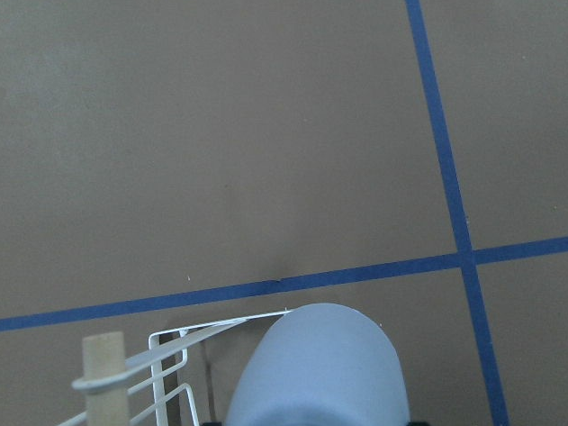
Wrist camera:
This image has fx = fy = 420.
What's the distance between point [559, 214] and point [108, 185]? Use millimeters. 340 millimeters
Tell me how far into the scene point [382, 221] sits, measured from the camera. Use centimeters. 30.4 centimeters
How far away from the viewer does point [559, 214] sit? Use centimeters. 28.3 centimeters
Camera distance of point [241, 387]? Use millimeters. 149 millimeters
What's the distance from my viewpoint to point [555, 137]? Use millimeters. 290 millimeters
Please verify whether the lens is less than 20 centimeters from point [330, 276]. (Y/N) N
